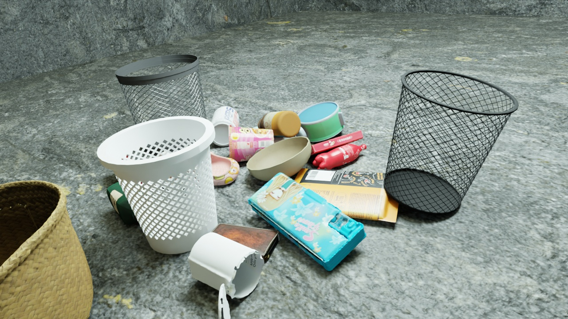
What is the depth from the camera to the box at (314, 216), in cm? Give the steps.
Edge pixels: (264, 184), (350, 252)
Real size parallel to the image plane ≈ 19.5 cm
Size in the image = √((350 − 264)² + (252 − 184)²) = 110 px
Focal length ≈ 410 px
Distance = focal length × real size / size in the image = 410 × 19.5 / 110 = 72.7 cm
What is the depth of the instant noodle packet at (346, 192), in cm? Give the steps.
Edge pixels: (295, 181), (385, 192)
Real size parallel to the image plane ≈ 18.2 cm
Size in the image = √((385 − 295)² + (192 − 181)²) = 91 px
Distance = focal length × real size / size in the image = 410 × 18.2 / 91 = 82.0 cm
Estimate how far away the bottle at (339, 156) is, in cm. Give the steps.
Edge pixels: (313, 165), (366, 145)
Real size parallel to the image plane ≈ 13.0 cm
Size in the image = √((366 − 313)² + (165 − 145)²) = 57 px
Distance = focal length × real size / size in the image = 410 × 13.0 / 57 = 93.5 cm
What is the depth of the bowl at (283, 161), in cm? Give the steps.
Edge pixels: (251, 174), (311, 144)
Real size parallel to the image plane ≈ 15.1 cm
Size in the image = √((311 − 251)² + (174 − 144)²) = 67 px
Distance = focal length × real size / size in the image = 410 × 15.1 / 67 = 92.4 cm
